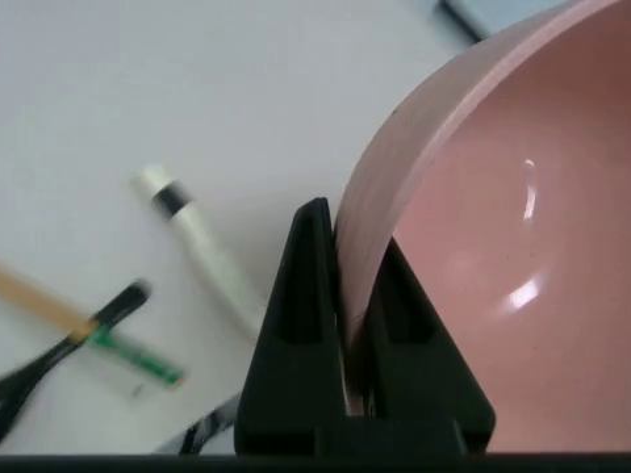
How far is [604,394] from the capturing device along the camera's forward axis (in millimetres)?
151

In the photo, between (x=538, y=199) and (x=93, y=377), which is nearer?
(x=538, y=199)

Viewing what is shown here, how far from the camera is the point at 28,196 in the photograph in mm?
359

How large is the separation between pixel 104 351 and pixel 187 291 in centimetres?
7.9

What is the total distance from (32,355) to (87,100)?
252 millimetres

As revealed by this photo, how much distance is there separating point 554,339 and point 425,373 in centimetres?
11.5

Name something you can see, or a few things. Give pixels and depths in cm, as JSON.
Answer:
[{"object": "loose cutlery", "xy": [204, 250], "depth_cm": 37.9}]

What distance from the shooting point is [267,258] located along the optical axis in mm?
409

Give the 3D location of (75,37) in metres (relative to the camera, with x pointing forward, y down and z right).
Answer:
(0.456, -0.213, -0.257)

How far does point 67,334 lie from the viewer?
1.045ft

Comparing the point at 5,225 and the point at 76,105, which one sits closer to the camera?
the point at 5,225

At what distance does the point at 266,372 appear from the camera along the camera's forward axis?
2.85 inches

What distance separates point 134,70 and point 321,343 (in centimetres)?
47.6

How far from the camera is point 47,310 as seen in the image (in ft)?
1.019

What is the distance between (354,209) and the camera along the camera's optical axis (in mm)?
97

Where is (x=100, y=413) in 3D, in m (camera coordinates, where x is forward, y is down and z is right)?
(0.304, 0.127, -0.155)

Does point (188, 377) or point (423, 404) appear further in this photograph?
point (188, 377)

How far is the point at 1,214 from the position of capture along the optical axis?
345 mm
